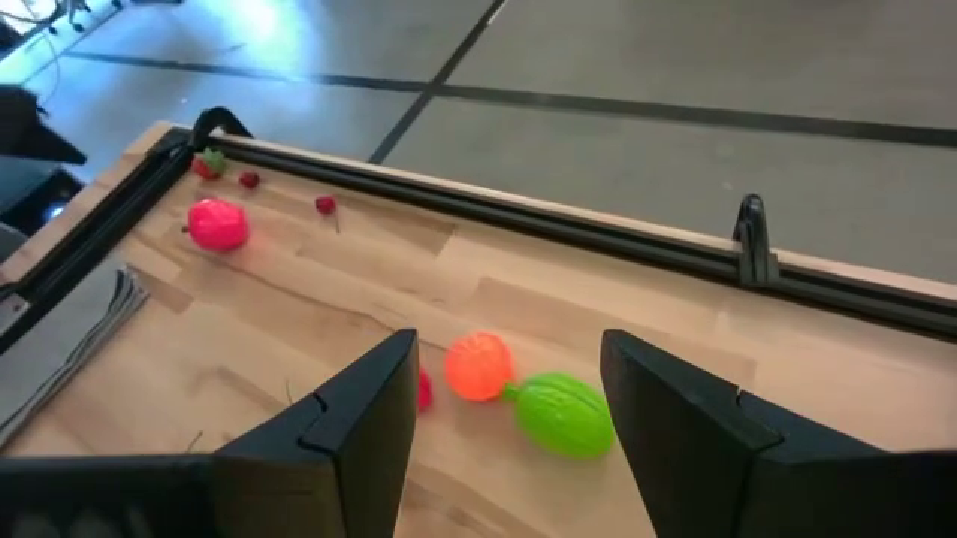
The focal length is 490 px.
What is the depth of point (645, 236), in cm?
39.8
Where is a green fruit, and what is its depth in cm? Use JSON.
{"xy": [562, 413], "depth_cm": 31.1}
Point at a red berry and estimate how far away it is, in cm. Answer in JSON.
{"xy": [250, 178], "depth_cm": 61.5}
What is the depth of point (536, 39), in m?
2.257
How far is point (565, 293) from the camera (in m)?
0.407
